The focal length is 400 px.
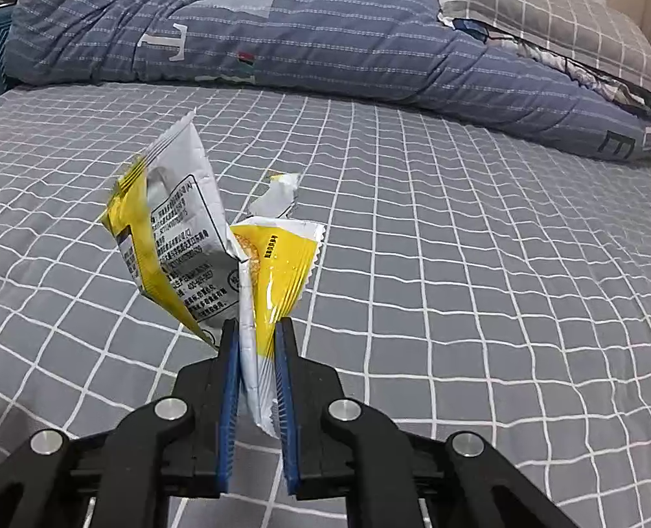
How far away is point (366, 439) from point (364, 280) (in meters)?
0.30

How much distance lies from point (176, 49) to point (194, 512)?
872 mm

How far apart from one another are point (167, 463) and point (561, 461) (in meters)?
0.30

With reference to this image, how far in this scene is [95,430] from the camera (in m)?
0.22

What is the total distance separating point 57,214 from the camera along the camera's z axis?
38.6cm

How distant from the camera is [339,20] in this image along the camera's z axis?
704mm

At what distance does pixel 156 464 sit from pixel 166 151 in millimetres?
97

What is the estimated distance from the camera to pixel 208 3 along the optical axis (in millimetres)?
726

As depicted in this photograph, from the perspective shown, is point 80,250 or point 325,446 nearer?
point 325,446

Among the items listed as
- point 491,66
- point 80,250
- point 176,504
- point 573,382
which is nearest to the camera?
point 176,504

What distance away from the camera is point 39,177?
0.45 metres

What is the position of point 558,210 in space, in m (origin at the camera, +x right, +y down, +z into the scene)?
(0.373, -0.075, 0.551)

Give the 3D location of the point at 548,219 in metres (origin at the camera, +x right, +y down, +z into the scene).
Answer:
(0.335, -0.058, 0.524)

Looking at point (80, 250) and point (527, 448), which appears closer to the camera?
point (527, 448)

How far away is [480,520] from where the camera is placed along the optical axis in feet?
0.17

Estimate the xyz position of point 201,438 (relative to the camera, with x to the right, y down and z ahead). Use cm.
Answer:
(-2.3, 3.5, 7.1)

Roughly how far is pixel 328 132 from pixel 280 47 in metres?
0.24

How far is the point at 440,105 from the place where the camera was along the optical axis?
78.6cm

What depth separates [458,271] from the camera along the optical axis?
0.40m

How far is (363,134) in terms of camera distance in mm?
681

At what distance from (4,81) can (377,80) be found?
0.99m

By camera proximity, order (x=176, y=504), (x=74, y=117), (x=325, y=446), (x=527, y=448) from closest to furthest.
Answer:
(x=325, y=446) → (x=176, y=504) → (x=527, y=448) → (x=74, y=117)
